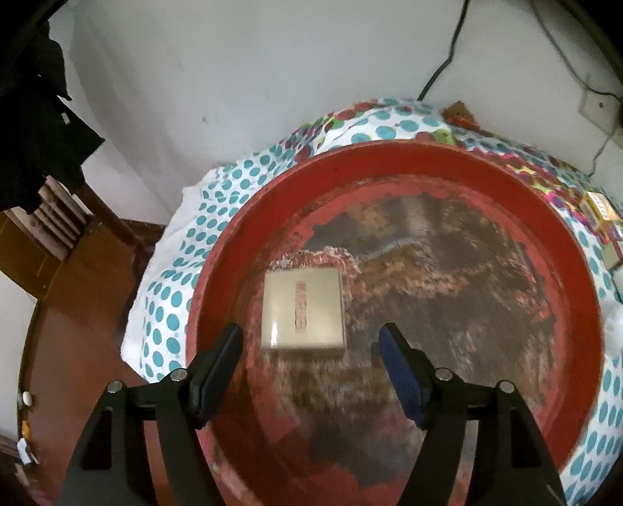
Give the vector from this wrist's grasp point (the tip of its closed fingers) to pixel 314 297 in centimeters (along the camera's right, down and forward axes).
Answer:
(0.2, -1.7, -0.6)

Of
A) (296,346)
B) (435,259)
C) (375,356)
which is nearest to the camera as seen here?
(296,346)

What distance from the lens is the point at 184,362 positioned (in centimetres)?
28.8

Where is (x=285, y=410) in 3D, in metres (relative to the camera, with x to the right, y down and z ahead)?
(-0.016, 0.094, 0.132)

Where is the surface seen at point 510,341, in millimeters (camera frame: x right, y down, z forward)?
(149, 58, 126)

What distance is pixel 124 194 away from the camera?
89.7 cm

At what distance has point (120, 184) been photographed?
0.82 metres

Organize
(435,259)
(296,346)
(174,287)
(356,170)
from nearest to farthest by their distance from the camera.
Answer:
1. (296,346)
2. (435,259)
3. (356,170)
4. (174,287)

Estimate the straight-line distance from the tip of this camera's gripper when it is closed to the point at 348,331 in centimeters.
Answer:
3.7

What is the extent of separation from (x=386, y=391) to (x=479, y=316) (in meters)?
0.09

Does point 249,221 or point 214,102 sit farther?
point 214,102

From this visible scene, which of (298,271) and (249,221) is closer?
(298,271)

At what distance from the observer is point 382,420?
12.1 cm

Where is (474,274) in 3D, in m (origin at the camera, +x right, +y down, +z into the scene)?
(0.130, 0.009, 0.159)

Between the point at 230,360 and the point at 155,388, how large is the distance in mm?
36

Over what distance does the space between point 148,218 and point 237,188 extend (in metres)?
0.91

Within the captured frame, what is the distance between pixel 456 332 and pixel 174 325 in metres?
0.34

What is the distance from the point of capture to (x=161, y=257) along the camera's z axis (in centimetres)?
42.1

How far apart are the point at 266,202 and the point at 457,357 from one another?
183mm

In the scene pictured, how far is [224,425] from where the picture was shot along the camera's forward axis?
0.11 metres

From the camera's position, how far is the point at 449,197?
0.662 feet

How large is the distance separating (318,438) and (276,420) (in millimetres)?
29

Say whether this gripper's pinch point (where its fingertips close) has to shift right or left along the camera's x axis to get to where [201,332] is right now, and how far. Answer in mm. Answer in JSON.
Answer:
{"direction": "left", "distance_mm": 67}

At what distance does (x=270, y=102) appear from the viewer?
37.3 cm

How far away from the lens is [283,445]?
0.392ft

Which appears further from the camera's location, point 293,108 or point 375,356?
point 293,108

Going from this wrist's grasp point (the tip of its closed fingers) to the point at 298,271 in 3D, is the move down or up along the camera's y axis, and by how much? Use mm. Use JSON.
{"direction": "up", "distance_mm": 31}
